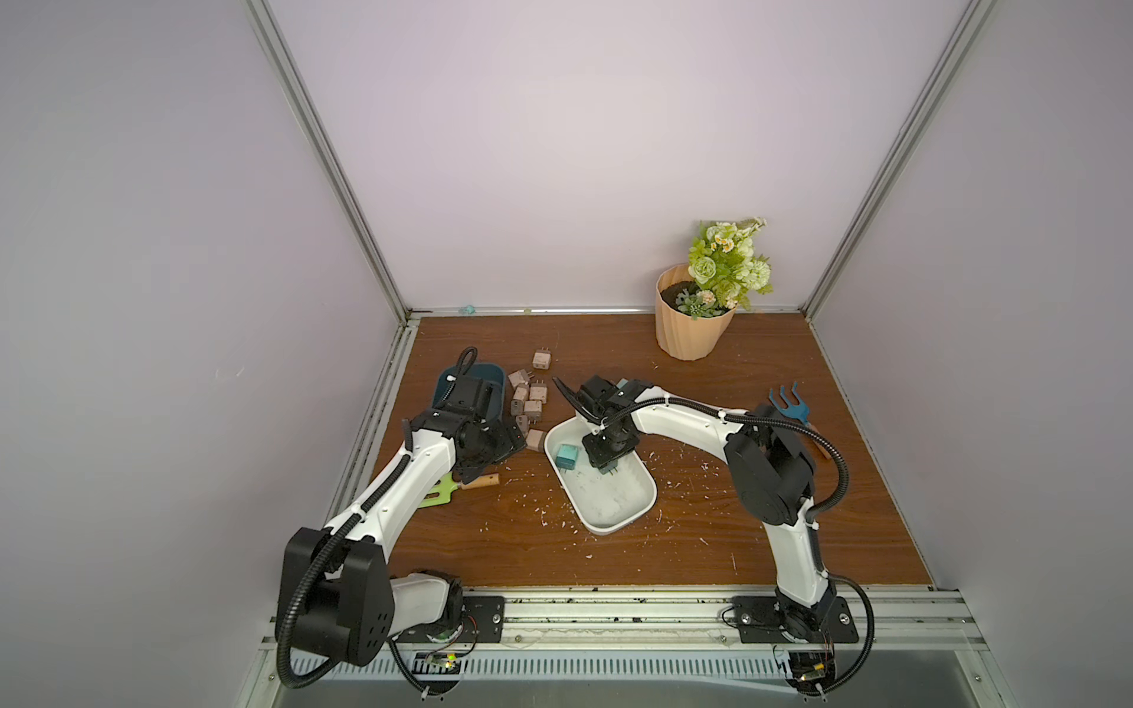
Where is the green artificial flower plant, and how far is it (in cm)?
(725, 270), 93.4 cm
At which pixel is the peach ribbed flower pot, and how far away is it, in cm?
(681, 335), 103.4 cm
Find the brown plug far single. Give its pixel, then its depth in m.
(541, 358), 1.108 m
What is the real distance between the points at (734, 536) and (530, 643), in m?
0.426
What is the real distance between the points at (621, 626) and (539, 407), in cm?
46.8
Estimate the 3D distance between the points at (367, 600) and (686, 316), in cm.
78.9
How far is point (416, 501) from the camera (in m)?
0.522
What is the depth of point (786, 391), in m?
1.057
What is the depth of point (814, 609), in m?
0.628
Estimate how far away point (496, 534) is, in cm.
85.4
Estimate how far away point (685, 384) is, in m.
1.101
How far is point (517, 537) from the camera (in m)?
0.843
